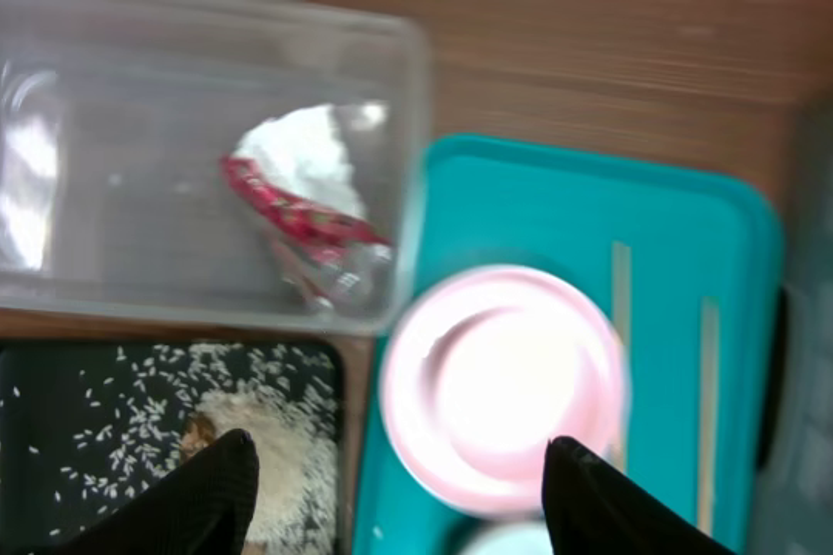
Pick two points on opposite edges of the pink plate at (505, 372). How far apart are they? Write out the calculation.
Real size ≈ 18.5 cm
Edges: (405, 463), (596, 307)
Apparent size = √((596 - 405)² + (463 - 307)²) = 247 px
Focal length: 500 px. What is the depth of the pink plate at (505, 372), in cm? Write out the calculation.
Distance from the camera = focal length · real size / apparent size = 500 · 18.5 / 247 = 37.4 cm
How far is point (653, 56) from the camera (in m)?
0.41
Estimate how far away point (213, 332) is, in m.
0.38
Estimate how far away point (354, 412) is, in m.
0.39
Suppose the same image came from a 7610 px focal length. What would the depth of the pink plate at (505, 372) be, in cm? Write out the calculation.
Distance from the camera = focal length · real size / apparent size = 7610 · 18.5 / 247 = 570.0 cm
